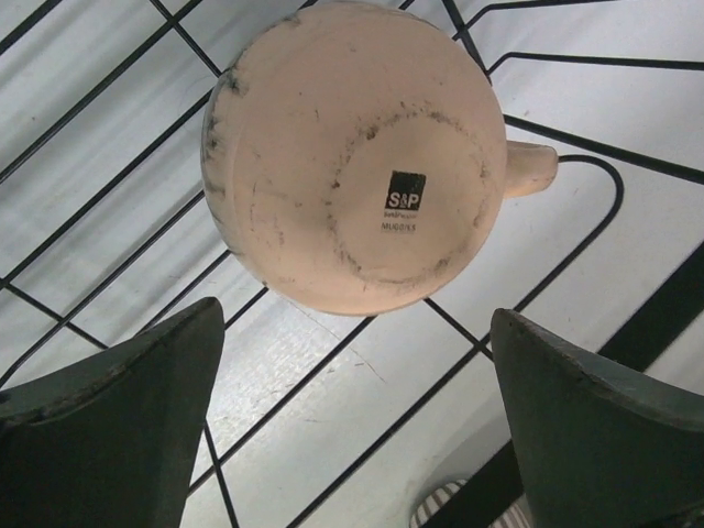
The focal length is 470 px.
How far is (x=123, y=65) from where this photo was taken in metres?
0.188

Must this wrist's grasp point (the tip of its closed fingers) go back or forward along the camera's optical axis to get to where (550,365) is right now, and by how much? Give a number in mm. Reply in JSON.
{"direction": "back", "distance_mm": 47}

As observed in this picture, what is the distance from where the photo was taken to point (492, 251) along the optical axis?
1.010 ft

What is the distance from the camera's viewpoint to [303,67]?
115mm

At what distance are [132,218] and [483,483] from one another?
0.580ft

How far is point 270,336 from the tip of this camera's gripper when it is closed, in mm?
125

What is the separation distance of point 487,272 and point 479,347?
0.198ft

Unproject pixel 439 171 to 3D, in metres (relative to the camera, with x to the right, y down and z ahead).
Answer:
(0.024, -0.026, 0.130)

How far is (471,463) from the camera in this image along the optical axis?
392 mm

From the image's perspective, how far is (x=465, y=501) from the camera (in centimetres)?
14.2

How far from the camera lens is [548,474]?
104 mm

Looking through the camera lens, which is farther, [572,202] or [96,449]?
[572,202]

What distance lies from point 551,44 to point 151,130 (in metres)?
0.219

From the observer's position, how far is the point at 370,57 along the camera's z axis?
0.383 ft

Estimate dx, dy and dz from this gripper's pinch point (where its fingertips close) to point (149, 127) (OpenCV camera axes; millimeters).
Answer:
(-87, -76, 51)

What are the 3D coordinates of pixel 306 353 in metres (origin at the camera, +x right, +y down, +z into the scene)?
(-0.027, 0.053, 0.279)

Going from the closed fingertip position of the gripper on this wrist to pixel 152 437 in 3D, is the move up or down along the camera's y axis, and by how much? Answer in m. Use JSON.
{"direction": "down", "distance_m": 0.018}

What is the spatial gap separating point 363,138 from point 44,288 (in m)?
0.168

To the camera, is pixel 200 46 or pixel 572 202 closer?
pixel 200 46

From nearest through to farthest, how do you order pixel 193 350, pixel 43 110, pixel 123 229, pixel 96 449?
pixel 96 449 < pixel 193 350 < pixel 43 110 < pixel 123 229

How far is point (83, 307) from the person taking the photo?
0.215 metres

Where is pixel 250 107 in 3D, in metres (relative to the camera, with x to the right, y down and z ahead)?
(-0.025, -0.038, 0.115)

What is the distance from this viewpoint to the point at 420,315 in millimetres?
304

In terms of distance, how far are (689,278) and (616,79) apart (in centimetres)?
20.7

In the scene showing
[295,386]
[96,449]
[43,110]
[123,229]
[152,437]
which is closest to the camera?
[96,449]

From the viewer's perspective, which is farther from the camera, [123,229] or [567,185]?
[567,185]

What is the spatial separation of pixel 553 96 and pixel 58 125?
0.258 meters
